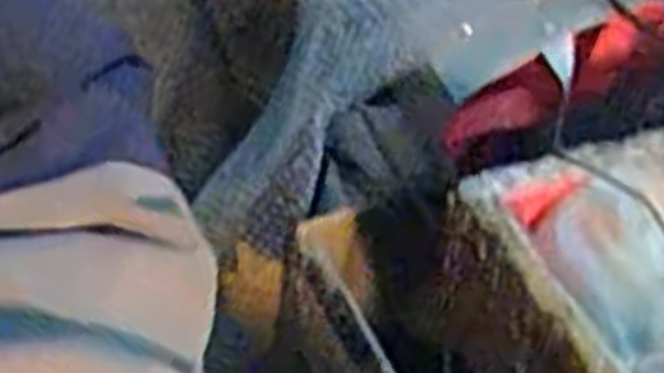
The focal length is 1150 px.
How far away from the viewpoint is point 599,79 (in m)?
0.85

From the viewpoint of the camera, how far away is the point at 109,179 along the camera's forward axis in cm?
31.4

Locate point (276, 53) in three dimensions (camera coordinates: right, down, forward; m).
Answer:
(-0.051, -0.126, 1.111)

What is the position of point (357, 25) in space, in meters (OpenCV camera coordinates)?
(0.021, -0.130, 0.941)

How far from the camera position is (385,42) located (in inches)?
36.11

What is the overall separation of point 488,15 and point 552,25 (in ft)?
0.19

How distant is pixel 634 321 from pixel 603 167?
0.10 meters

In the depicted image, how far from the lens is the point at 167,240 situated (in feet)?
1.04

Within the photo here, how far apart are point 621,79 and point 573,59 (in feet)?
0.13

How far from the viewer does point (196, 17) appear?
1.17 metres

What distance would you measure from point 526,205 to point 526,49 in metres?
0.27

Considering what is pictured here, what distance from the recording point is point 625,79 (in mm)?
843

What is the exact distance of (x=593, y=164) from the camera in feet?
1.99

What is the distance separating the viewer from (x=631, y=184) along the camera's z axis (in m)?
0.59

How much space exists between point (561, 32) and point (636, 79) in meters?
0.07

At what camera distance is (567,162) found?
610 millimetres

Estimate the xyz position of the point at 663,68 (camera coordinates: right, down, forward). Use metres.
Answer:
(0.241, -0.086, 0.825)
